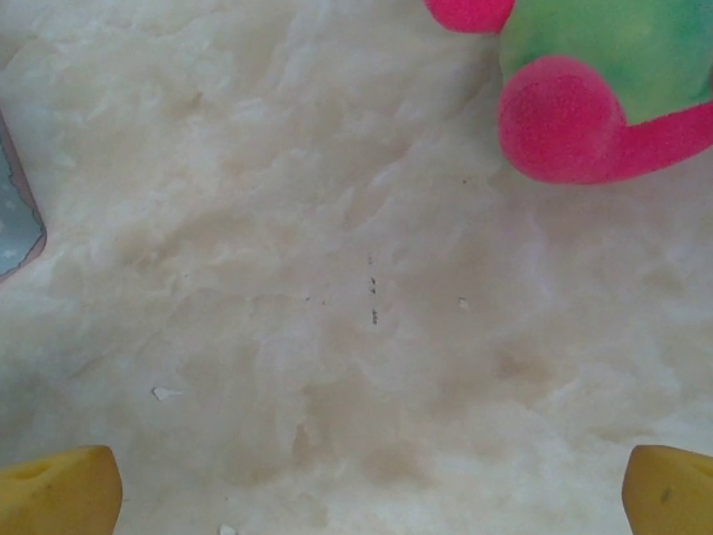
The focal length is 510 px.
> Pixel (x=364, y=239) vs pixel (x=507, y=513), which is nearer the lens?
Pixel (x=507, y=513).
> Depth of pixel (x=50, y=202) from the viewer?
29.6 centimeters.
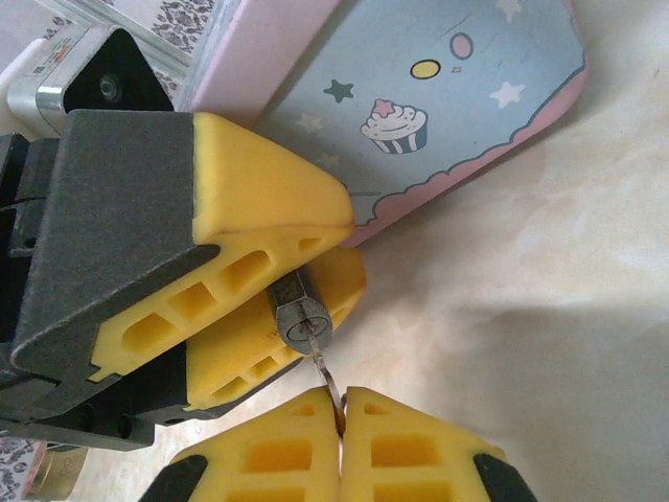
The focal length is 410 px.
> Pixel (x=603, y=176) vs pixel (x=51, y=93), which is nearer the lens?
Pixel (x=603, y=176).
> Depth of pixel (x=9, y=220) from the viewer?
9.2 centimeters.
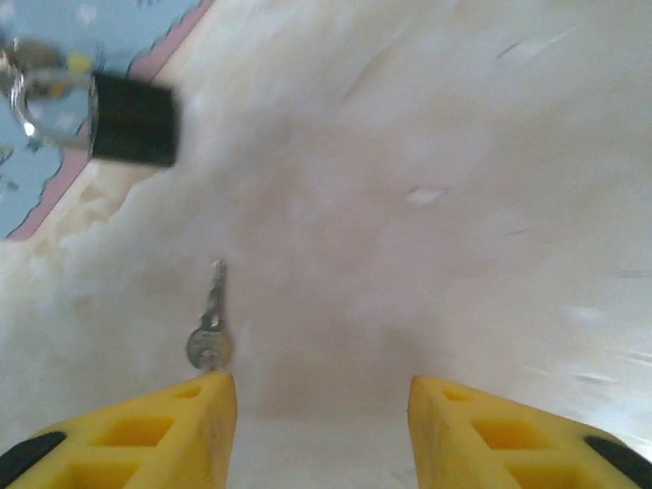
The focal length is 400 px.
> Pixel (x=239, y=209) vs pixel (x=598, y=242), which is nearer the lens?
Pixel (x=598, y=242).
> Depth of pixel (x=313, y=82) from the viewer?
14.2 centimeters.
